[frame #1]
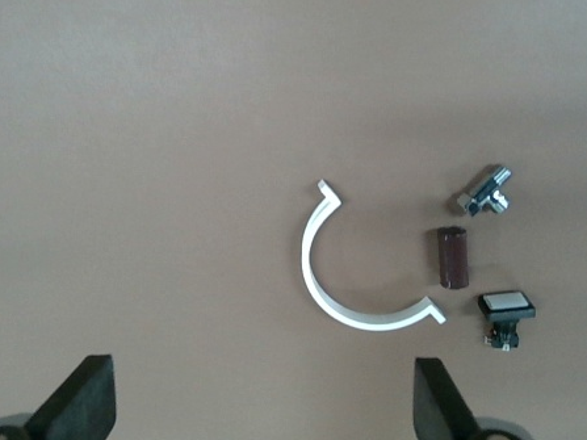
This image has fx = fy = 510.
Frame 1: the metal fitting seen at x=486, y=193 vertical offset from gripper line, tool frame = 3.1 cm up
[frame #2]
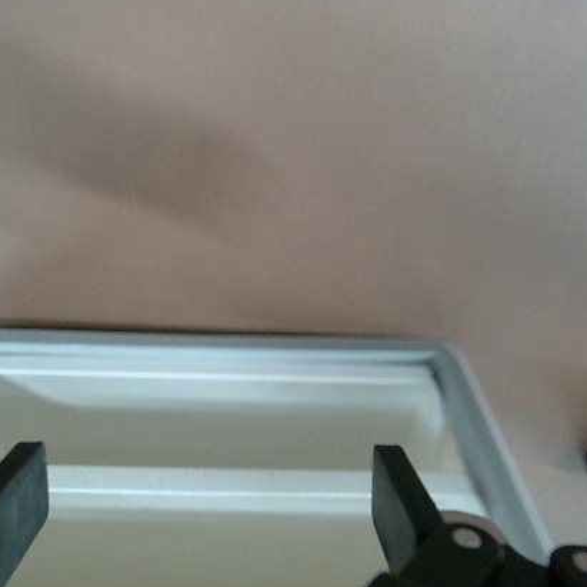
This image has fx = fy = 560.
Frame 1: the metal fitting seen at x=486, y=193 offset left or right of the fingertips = 20.2 cm to the right
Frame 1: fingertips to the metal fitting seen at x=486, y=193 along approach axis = 35.2 cm
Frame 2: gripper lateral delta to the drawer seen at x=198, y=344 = 1.5 cm to the left
